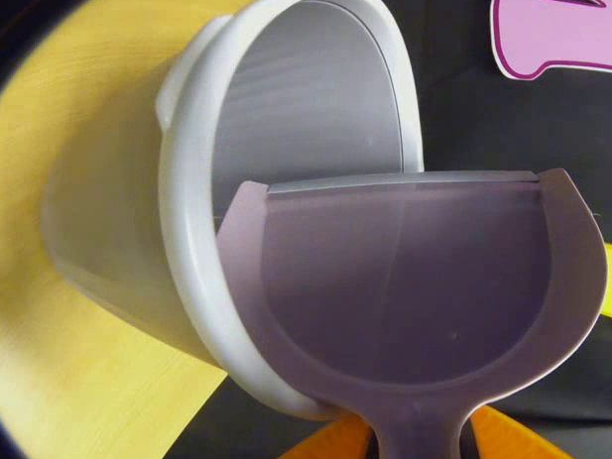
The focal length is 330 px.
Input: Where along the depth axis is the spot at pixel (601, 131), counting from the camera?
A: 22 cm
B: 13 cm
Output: A
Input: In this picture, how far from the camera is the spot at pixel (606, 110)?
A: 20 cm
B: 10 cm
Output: A
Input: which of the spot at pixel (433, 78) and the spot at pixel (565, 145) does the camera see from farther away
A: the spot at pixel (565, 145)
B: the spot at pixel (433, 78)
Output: B
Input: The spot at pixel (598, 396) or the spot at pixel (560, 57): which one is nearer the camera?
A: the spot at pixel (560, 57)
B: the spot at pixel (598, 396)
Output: A
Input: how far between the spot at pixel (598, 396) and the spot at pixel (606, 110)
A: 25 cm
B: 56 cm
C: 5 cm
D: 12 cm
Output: B
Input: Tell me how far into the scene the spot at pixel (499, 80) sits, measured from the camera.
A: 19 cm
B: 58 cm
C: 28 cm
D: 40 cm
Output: C
